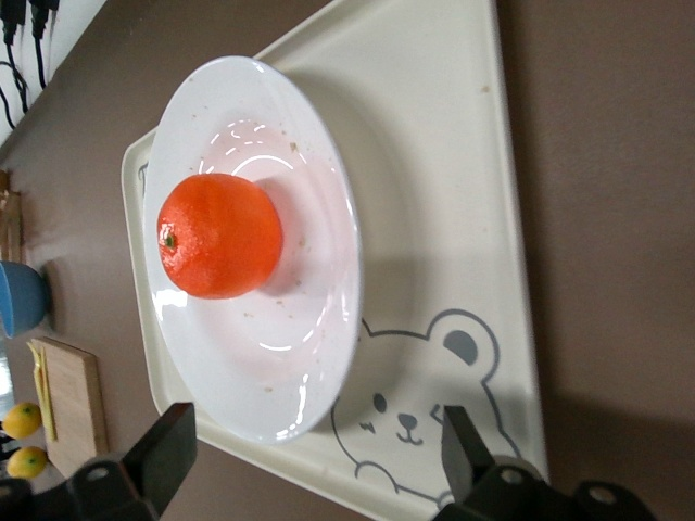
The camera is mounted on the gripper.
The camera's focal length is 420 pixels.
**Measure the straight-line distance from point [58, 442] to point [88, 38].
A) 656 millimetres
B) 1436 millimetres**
A)

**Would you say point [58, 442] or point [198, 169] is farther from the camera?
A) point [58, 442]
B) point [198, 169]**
A)

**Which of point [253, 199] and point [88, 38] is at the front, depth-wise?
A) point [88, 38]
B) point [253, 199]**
B)

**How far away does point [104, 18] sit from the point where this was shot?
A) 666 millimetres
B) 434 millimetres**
B)

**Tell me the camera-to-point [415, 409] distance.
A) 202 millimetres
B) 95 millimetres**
A)

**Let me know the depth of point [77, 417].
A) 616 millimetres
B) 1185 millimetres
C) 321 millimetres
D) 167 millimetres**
A)

